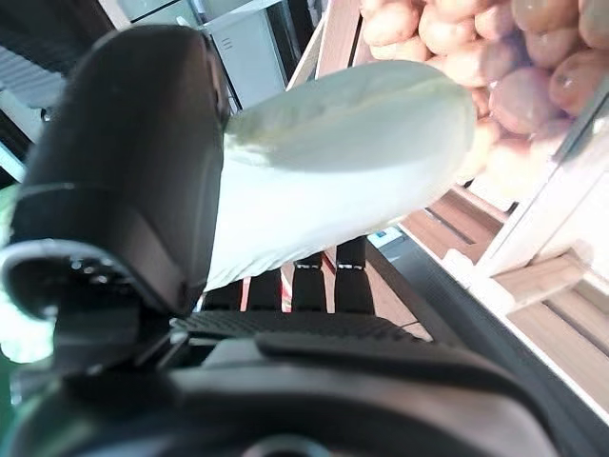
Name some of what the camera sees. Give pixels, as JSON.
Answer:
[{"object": "lettuce", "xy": [352, 161]}]

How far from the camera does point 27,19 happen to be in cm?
11.7

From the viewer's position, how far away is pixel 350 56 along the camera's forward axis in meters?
0.52

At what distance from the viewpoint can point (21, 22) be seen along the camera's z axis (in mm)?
118
